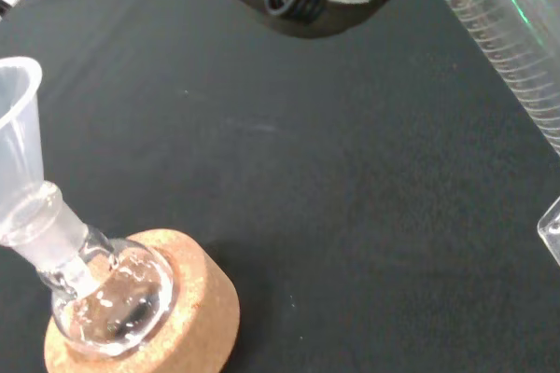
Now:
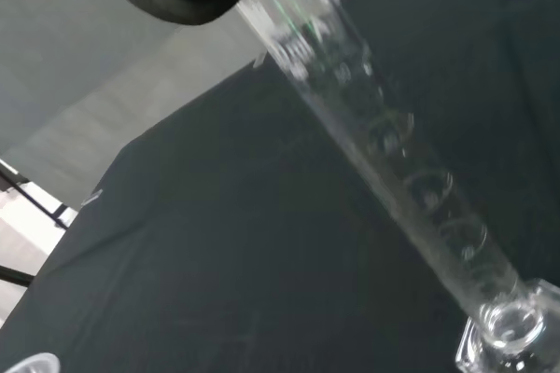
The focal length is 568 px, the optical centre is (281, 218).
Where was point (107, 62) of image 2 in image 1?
out of view
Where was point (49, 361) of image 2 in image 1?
[27, 70]
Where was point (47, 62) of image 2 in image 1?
out of view
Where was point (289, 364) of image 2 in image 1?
[313, 168]
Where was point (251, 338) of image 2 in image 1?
[268, 130]
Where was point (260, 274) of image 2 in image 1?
[292, 59]
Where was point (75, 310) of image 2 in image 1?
[56, 53]
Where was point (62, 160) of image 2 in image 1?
out of view
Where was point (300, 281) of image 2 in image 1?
[342, 77]
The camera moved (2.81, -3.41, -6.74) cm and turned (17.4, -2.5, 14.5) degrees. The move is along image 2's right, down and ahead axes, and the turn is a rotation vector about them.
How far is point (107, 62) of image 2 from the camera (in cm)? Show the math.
Match in image 1: out of view, so can't triangulate
Depth by eye ≈ 191.8 cm
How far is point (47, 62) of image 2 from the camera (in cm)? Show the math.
Match in image 1: out of view, so can't triangulate
Depth by eye ≈ 195.6 cm
